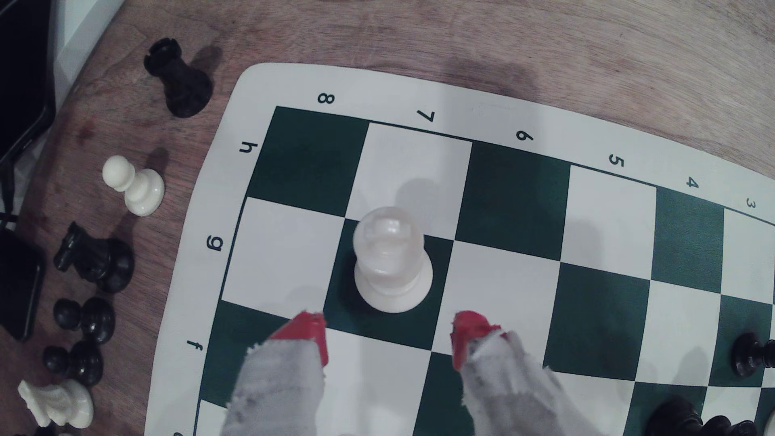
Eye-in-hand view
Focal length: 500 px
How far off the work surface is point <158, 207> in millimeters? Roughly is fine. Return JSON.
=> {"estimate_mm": 0}
